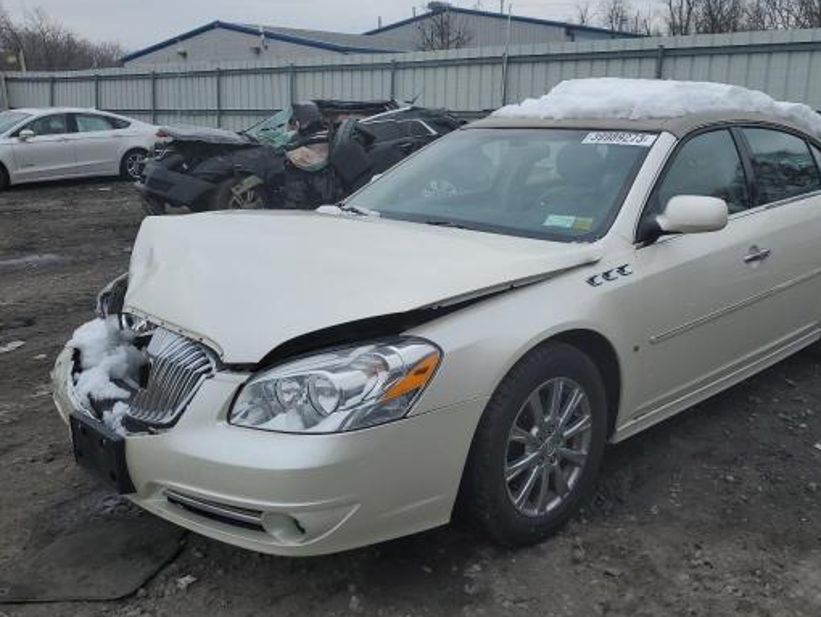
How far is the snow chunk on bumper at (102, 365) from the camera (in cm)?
304.7
